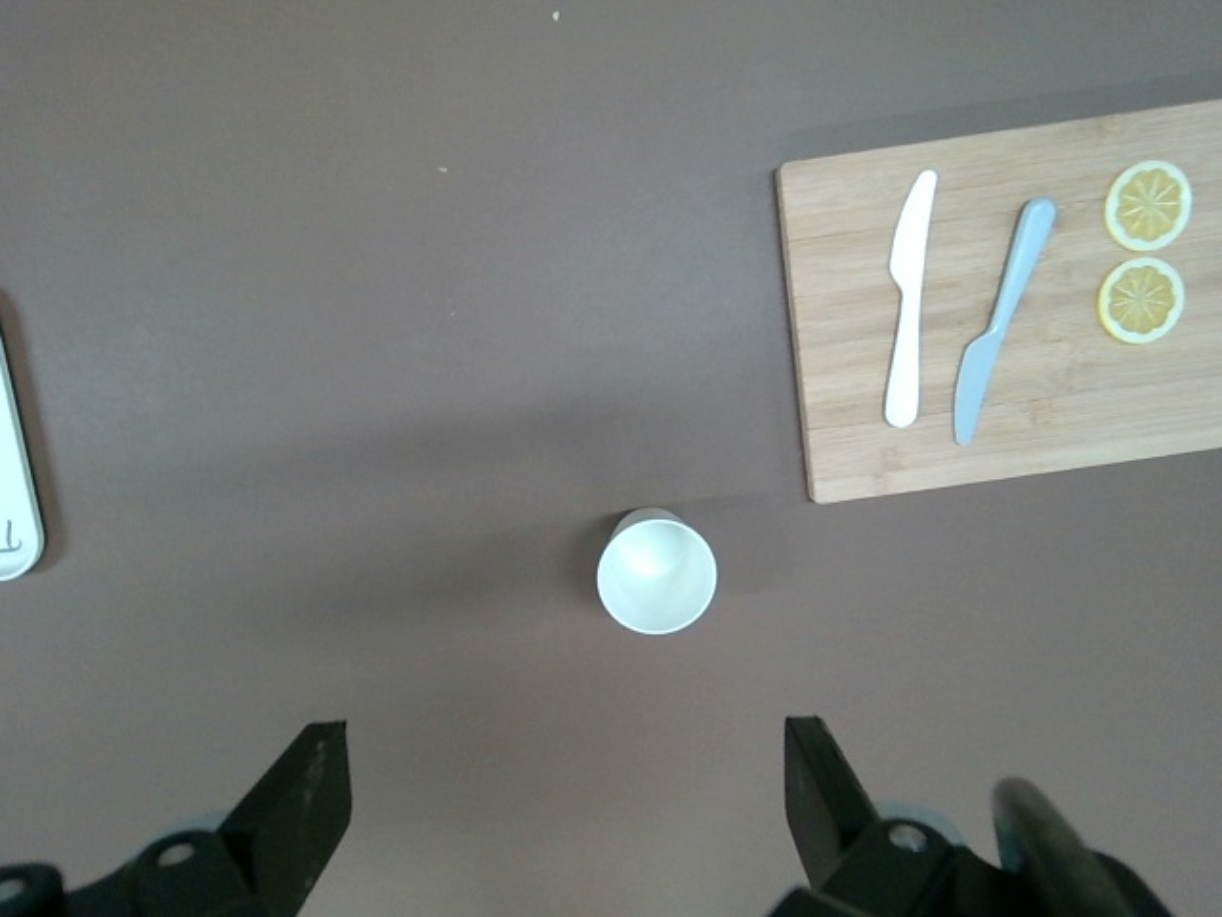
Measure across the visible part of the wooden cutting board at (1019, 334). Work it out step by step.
Actual size ≈ 23.7 cm
Endpoints: (992, 133), (1039, 472)
Size in the image = √((1039 − 992)² + (472 − 133)²) = 342 px
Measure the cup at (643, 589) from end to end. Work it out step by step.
Actual size ≈ 8.0 cm
Endpoints: (619, 622), (690, 530)
Size in the image = √((690 − 619)² + (622 − 530)²) = 116 px
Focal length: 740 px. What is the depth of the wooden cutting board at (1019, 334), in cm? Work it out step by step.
Depth = focal length × actual size / size in the image = 740 × 23.7 / 342 = 51.3 cm
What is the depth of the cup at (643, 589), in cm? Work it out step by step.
Depth = focal length × actual size / size in the image = 740 × 8.0 / 116 = 51.0 cm
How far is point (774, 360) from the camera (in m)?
0.53
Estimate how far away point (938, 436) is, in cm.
52.4
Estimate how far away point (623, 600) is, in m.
0.49
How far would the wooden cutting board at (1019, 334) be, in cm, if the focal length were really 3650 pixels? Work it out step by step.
Depth = focal length × actual size / size in the image = 3650 × 23.7 / 342 = 252.9 cm
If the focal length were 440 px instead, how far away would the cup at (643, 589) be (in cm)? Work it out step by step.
Depth = focal length × actual size / size in the image = 440 × 8.0 / 116 = 30.3 cm
